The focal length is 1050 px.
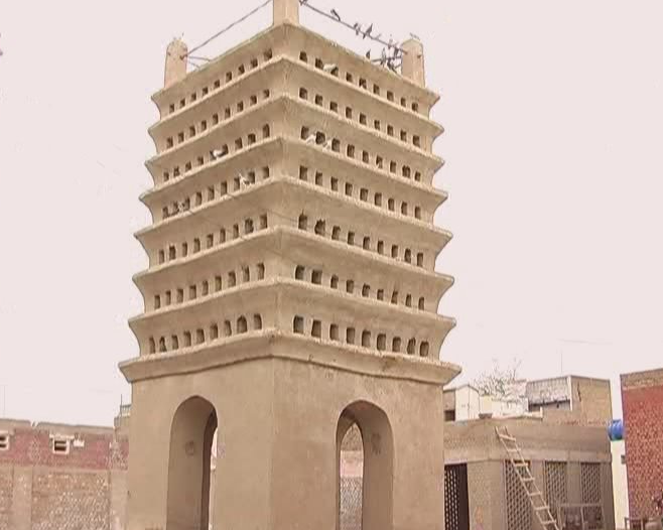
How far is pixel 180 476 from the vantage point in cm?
1911

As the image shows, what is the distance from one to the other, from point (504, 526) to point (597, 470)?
4.35 metres

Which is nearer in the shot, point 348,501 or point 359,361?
point 359,361

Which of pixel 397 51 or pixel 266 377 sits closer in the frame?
pixel 266 377

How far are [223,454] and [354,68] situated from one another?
7.72 meters

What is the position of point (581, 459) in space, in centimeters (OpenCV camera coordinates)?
(657, 511, 2758)

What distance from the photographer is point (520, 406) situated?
43.7m

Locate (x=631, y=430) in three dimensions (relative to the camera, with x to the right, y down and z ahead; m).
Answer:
(7.39, 4.09, 25.93)

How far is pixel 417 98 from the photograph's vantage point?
21.3 m

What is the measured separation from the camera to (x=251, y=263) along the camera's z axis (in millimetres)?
17983

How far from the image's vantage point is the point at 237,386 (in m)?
17.5

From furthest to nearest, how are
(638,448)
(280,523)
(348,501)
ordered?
(348,501)
(638,448)
(280,523)

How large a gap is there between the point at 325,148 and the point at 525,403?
2904 cm

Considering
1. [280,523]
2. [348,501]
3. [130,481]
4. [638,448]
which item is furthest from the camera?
[348,501]

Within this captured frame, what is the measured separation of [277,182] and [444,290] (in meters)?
4.58

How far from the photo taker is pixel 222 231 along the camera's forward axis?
19.1 meters

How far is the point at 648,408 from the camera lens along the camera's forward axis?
25.6 meters

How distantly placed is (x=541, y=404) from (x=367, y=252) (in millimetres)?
28858

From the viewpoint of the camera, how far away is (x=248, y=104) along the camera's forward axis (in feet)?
63.3

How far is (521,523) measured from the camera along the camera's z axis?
25.5 m

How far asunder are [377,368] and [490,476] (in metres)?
7.97

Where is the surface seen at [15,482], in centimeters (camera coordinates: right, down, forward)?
(-932, 640, 3101)

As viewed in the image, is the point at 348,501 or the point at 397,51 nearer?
the point at 397,51
